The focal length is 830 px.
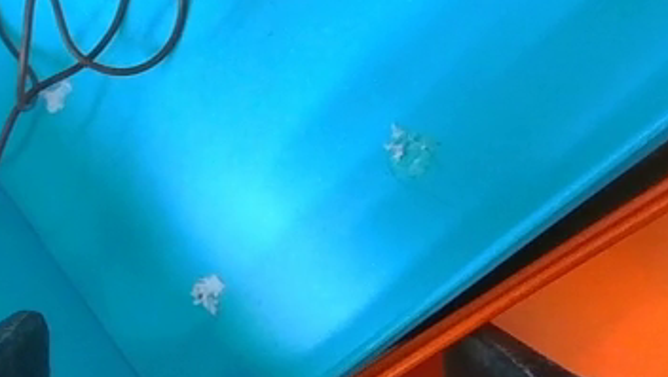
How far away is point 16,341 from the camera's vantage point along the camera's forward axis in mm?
123

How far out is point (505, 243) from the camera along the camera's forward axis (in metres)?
0.132

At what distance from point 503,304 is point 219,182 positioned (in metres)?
0.094

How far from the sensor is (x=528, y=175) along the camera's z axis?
0.177 m

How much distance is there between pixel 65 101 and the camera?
0.714ft

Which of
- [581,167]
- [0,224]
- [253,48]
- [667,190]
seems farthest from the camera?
[0,224]

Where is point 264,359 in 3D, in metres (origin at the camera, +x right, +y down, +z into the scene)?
(-0.018, 0.043, 0.205)

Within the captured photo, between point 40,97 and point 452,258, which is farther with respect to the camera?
point 40,97

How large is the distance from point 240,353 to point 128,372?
3.4 centimetres

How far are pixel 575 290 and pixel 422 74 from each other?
0.056m

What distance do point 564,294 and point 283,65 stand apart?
0.265 feet

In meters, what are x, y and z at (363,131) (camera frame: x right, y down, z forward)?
(0.006, -0.013, 0.189)

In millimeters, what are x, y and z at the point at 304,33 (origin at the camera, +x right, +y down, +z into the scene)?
(-7, -35, 192)

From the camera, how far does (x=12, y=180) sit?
22.7 centimetres

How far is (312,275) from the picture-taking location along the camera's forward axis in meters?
0.198

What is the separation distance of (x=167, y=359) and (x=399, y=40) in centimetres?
10.2

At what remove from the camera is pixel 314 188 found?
0.195 metres

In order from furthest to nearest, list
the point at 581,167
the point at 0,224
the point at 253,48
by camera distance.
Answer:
the point at 0,224 > the point at 253,48 > the point at 581,167

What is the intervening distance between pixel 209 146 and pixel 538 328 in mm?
88

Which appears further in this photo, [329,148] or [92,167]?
[92,167]

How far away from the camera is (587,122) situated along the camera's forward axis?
0.565 ft

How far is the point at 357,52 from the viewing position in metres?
0.188

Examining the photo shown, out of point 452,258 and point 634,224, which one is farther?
point 452,258
